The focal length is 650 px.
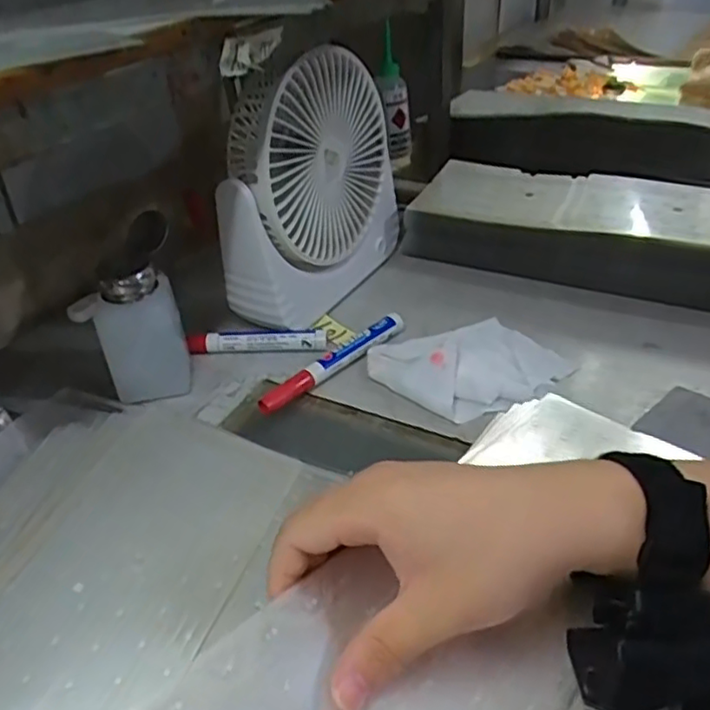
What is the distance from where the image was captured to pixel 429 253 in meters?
0.637

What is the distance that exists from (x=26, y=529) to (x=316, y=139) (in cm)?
33.7

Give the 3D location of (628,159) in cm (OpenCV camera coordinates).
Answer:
(28.7, -20.5, 67.9)

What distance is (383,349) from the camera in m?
0.509

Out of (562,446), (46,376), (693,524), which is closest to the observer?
(693,524)

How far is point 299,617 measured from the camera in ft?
0.921

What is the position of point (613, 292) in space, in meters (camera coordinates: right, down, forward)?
(0.229, -0.056, 0.574)

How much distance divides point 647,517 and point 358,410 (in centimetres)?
23.9

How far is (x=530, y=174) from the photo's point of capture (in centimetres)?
63.8

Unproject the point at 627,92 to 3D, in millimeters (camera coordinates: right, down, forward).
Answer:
(505, -485, 1199)

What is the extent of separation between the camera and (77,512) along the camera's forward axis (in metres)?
0.365

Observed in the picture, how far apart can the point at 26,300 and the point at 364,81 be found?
38.3cm

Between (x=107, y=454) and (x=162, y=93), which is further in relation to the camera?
(x=107, y=454)

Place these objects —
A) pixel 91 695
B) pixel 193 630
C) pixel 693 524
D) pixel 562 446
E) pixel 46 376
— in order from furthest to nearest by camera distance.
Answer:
pixel 46 376
pixel 562 446
pixel 193 630
pixel 91 695
pixel 693 524

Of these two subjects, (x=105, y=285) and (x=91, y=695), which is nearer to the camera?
(x=91, y=695)

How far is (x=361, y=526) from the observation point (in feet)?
0.891

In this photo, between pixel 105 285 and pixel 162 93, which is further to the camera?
pixel 105 285

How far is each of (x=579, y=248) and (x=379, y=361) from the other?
0.205 meters

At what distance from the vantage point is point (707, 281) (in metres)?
0.518

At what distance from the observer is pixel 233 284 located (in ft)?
1.713

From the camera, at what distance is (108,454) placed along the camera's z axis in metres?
0.404

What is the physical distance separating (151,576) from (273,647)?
0.334ft

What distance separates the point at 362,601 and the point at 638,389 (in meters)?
0.273
